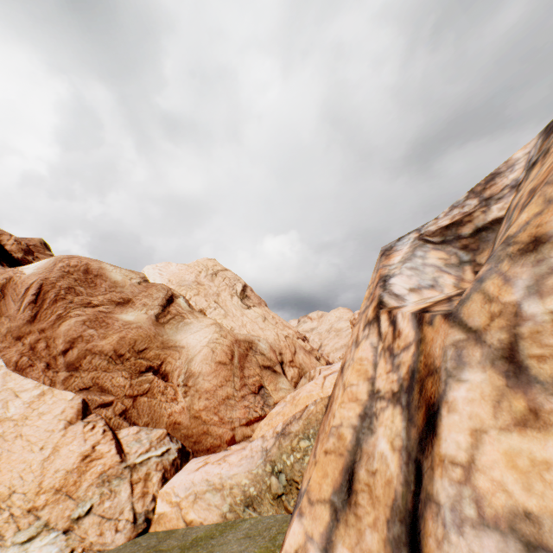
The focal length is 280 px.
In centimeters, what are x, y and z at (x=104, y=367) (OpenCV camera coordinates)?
(-885, 468, 1419)

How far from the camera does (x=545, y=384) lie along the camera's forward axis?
1638mm

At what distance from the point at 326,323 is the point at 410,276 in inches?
2621

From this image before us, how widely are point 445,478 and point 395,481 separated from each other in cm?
81

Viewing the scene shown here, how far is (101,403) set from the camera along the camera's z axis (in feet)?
44.7

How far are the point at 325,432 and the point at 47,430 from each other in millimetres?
13031

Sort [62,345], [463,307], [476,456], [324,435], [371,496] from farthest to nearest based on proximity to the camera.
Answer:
1. [62,345]
2. [324,435]
3. [371,496]
4. [463,307]
5. [476,456]

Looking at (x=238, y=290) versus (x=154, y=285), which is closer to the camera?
(x=154, y=285)

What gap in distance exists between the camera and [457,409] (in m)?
2.00

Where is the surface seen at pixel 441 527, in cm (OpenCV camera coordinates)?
(106, 160, 176)

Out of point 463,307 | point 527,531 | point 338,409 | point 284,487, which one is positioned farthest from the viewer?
point 284,487

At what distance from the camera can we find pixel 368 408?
3.42 metres

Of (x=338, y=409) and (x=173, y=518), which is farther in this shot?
(x=173, y=518)

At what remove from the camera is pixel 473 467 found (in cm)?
175

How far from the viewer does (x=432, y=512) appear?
1.91 meters

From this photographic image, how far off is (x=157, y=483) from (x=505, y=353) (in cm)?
1405

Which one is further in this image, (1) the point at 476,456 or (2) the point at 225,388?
(2) the point at 225,388

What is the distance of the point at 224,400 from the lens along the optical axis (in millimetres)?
15266

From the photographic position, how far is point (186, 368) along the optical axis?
1532 cm

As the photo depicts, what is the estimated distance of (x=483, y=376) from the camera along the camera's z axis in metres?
1.95

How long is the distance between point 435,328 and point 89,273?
64.2 feet

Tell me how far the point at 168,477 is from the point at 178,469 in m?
0.79

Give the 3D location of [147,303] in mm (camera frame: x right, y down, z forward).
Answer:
(-8001, 1686, 17125)
